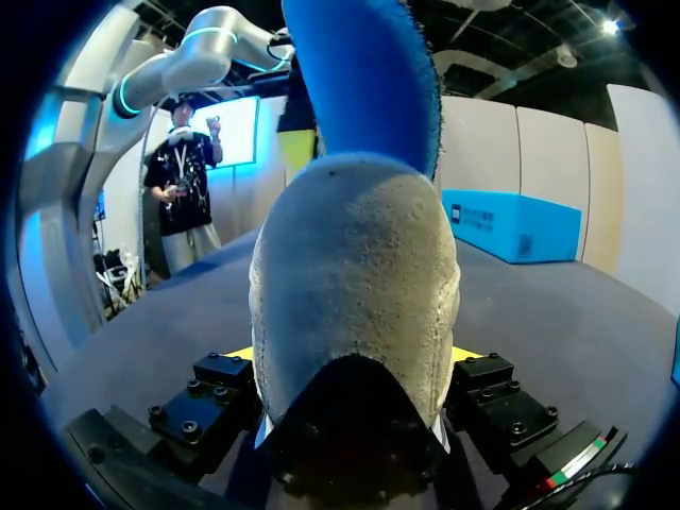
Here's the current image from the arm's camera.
**Question:** Given pixel (236, 199) and pixel (200, 231), return the one closer to the camera.
**Answer:** Pixel (200, 231).

**Question:** Given pixel (513, 359) and pixel (253, 99), return the one closer to the camera.
**Answer:** Pixel (513, 359).

**Question:** Given pixel (489, 130) and pixel (479, 291), return the one closer to the camera.
**Answer:** Pixel (479, 291).

**Question:** Say how far pixel (253, 155) is from pixel (489, 130).
**Answer:** 2.10 m.

**Question:** How far off is pixel (236, 199) from pixel (253, 99)?
**Answer:** 0.95 m.

